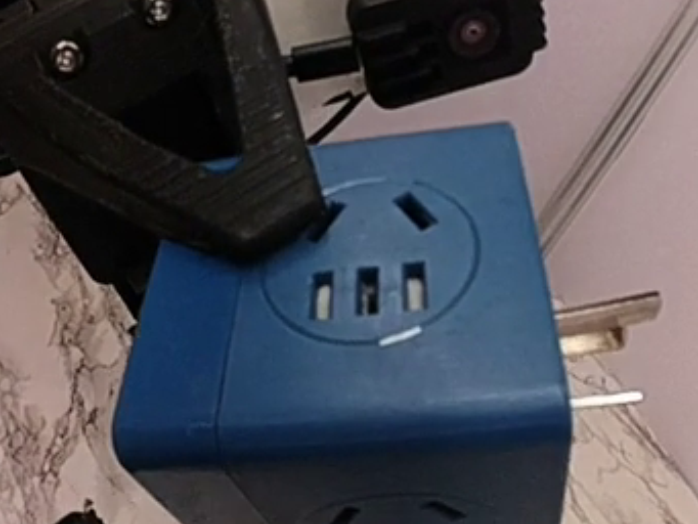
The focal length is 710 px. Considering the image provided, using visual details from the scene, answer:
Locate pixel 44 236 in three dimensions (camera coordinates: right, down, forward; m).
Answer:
(-0.241, -0.017, 0.525)

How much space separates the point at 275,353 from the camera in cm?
9.0

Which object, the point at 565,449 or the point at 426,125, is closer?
the point at 565,449

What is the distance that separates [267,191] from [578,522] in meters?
0.543

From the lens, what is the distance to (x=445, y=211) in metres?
0.100

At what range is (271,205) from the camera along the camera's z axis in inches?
3.99

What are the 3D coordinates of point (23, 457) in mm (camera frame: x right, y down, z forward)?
(-186, 113, 367)

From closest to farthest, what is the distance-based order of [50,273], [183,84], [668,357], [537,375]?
[537,375]
[183,84]
[50,273]
[668,357]

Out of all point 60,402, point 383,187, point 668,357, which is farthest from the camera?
point 668,357

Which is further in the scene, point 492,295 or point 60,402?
point 60,402

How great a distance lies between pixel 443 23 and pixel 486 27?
12mm

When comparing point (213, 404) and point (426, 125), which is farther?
point (426, 125)

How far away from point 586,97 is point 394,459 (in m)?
0.843

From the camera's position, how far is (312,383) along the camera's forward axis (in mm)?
85

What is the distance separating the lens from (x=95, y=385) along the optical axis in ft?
1.436

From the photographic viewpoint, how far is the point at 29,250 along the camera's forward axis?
50.1 centimetres

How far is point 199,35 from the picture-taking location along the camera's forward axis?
0.137 meters

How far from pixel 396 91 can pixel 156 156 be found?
100 mm

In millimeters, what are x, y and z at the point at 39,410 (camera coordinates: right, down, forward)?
(-189, 93, 400)

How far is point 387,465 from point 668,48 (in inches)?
34.75

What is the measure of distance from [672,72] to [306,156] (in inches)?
33.55

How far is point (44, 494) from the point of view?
357 mm

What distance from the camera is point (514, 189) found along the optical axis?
100 millimetres
